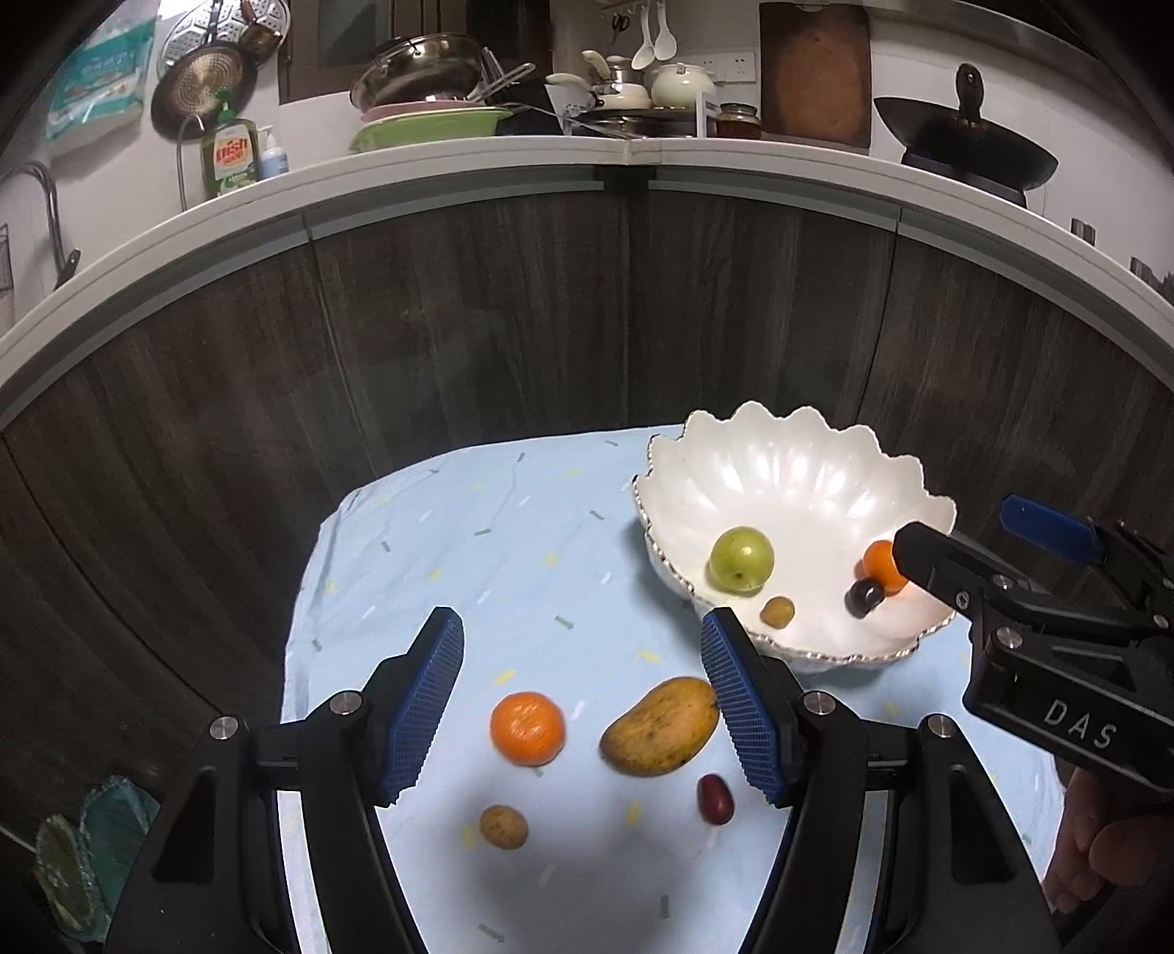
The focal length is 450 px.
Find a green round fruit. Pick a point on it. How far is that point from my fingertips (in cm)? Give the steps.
Where the fingertips would meet: at (580, 615), depth ~ 13.1 cm
Green round fruit: at (739, 564), depth ~ 30.0 cm
Ahead = object depth - fingertip depth = 30.0 - 13.1 = 16.9 cm
Right of the fingertips ~ 11.1 cm
Down from the fingertips ~ 1.2 cm
Straight-line distance = sqrt(ahead**2 + right**2 + down**2) = sqrt(16.9**2 + 11.1**2 + 1.2**2) = 20.3 cm
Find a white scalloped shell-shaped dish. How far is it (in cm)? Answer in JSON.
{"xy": [817, 488], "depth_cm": 39.9}
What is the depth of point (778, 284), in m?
0.466
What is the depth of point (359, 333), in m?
0.410
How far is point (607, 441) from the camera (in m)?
0.489
